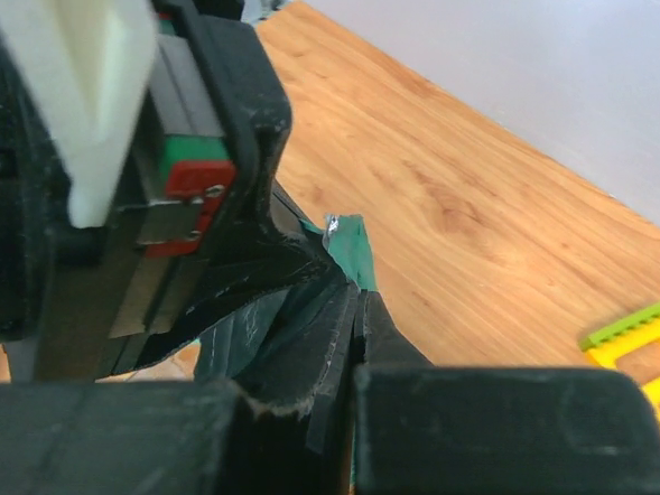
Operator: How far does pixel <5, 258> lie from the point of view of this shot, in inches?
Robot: ~3.1 inches.
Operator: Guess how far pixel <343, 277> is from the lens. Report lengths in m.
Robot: ~0.148 meters.
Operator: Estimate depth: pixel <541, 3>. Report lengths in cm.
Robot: ~46.0 centimeters.
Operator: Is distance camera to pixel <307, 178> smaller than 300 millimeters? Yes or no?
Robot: No.
